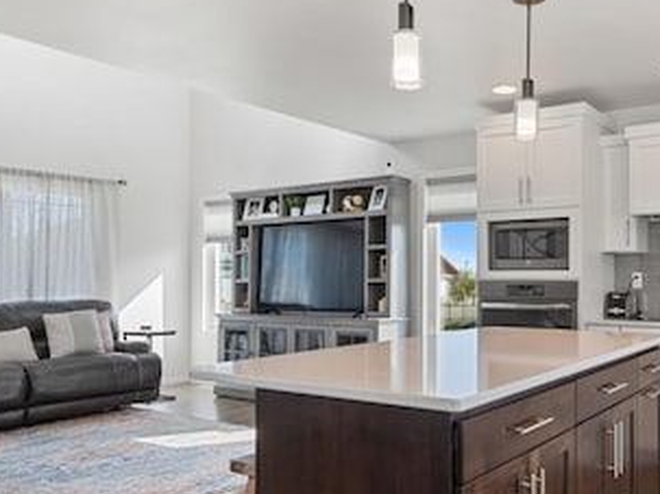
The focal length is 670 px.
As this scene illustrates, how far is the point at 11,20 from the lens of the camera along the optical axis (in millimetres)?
3585

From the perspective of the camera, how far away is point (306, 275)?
22.0 feet

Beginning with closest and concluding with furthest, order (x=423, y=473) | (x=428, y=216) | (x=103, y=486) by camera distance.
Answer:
(x=423, y=473)
(x=103, y=486)
(x=428, y=216)

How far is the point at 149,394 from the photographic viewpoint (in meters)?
6.48

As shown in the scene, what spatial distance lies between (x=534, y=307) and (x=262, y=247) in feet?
11.7

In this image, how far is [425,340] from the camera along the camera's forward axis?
277 centimetres

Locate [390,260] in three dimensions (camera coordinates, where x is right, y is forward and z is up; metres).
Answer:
(0.56, 5.89, -0.12)

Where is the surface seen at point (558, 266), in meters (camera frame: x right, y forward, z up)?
(1.48, 4.12, -0.13)

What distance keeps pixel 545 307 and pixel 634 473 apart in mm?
1855

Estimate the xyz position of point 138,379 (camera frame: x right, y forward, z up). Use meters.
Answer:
(-1.65, 6.36, -1.19)

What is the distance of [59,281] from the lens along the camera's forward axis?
23.3 ft

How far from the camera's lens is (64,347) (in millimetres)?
6289

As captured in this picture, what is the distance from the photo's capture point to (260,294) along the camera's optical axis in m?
7.16

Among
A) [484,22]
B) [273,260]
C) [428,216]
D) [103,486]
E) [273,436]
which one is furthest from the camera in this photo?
[273,260]

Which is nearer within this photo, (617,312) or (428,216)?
(617,312)

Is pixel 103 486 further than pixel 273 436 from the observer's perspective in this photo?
Yes

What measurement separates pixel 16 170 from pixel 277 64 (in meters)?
3.78

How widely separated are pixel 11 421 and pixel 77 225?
227 cm

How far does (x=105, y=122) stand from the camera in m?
7.58

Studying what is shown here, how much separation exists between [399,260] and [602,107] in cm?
222

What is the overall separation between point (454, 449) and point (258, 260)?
5.81m

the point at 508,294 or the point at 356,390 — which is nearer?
the point at 356,390

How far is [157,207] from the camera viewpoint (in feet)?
26.2
